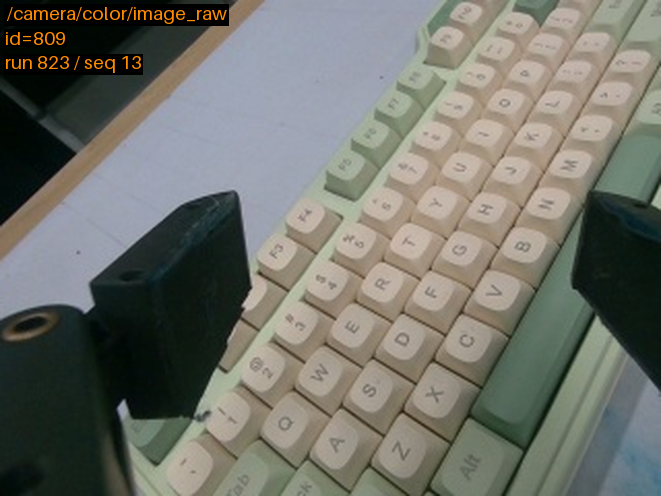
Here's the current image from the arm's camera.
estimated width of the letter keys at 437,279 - 1.6 centimetres.
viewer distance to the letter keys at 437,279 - 15.5 centimetres.
